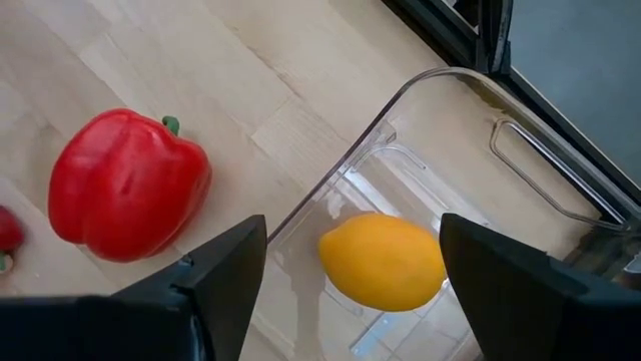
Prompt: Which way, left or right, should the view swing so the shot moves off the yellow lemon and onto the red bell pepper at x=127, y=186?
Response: Left.

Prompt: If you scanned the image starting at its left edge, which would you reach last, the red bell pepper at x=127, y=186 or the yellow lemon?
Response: The yellow lemon.

